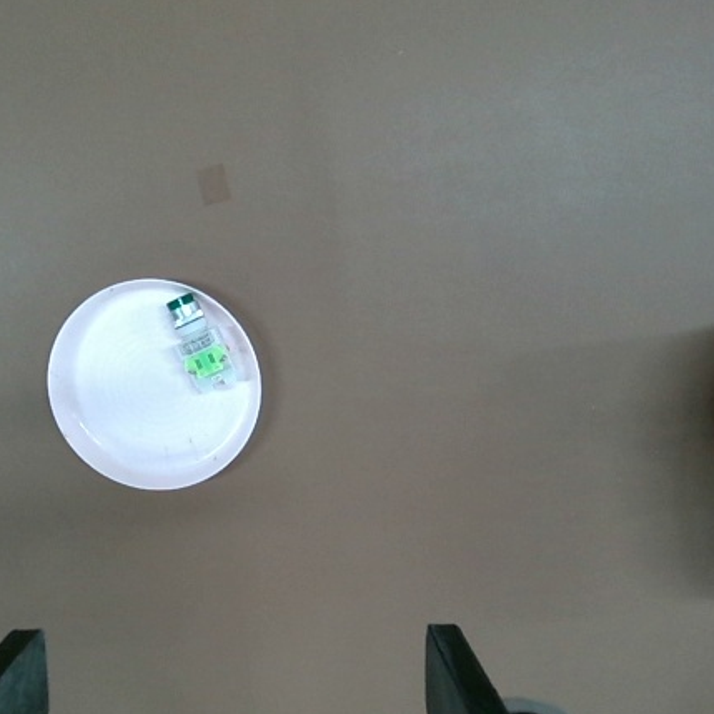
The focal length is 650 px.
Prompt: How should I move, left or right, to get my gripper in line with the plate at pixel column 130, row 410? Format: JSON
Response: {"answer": "left"}

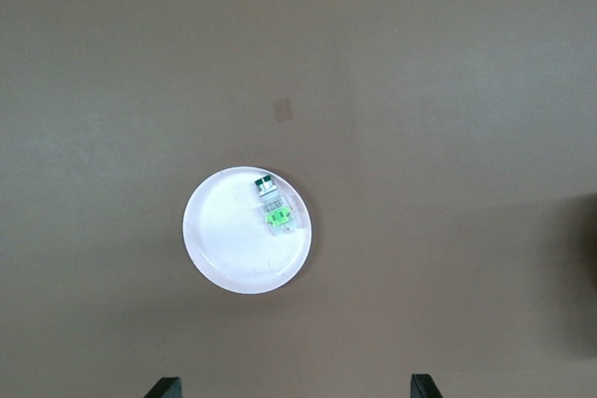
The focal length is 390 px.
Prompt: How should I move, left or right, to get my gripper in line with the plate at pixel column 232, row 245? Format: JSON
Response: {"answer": "left"}

